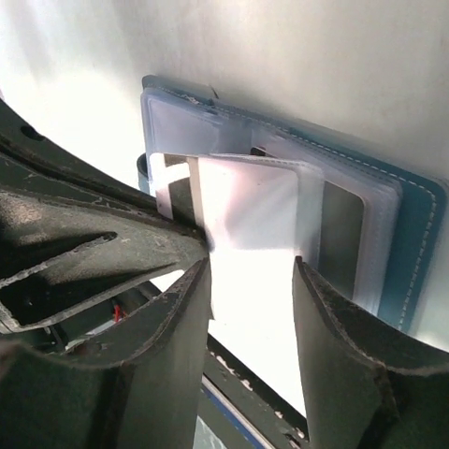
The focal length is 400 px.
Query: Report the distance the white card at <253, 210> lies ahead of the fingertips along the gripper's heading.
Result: 15 mm.
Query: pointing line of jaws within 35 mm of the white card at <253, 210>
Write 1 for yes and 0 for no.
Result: 1
